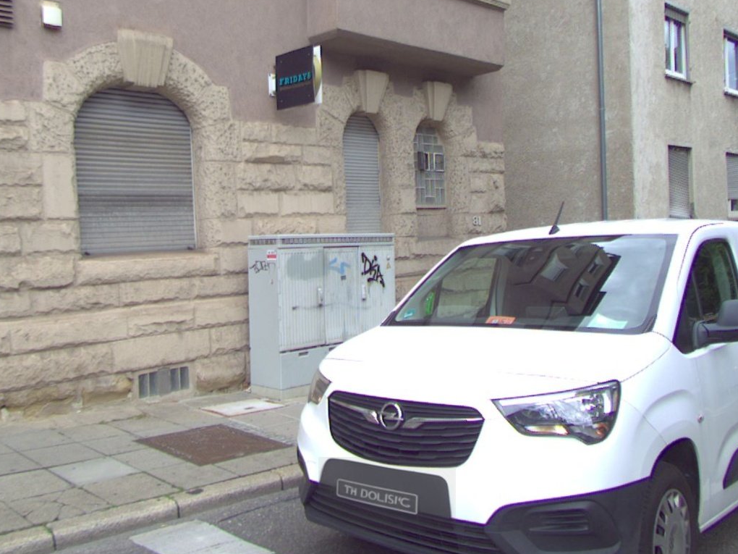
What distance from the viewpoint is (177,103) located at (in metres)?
7.68

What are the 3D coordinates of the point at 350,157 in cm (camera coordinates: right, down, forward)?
(-27, -157, 985)

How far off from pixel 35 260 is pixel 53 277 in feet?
0.74

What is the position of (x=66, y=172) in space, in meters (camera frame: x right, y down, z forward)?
(-2.86, -0.95, 6.43)

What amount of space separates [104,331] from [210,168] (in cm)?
215

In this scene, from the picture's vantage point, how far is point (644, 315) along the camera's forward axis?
376cm

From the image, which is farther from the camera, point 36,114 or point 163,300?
point 163,300

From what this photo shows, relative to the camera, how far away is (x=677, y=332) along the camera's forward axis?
11.8ft

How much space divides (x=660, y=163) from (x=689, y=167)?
1902mm

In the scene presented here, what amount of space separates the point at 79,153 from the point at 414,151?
16.7 ft

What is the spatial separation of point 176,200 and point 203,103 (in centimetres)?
107

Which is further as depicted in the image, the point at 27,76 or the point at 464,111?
the point at 464,111

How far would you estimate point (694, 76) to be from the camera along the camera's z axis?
59.6ft

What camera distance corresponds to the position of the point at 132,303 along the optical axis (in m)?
6.96

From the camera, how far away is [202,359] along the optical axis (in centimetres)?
754

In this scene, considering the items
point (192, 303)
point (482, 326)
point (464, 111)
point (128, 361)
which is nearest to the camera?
point (482, 326)

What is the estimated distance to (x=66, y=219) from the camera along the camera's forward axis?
6.40 meters

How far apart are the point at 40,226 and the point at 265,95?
126 inches

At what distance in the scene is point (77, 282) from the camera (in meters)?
6.54

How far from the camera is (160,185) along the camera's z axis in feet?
24.7

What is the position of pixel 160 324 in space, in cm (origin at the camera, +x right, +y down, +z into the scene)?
(-214, 48, 714)

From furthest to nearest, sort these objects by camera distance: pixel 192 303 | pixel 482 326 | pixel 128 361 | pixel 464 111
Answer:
pixel 464 111 → pixel 192 303 → pixel 128 361 → pixel 482 326

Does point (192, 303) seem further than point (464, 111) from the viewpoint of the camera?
No
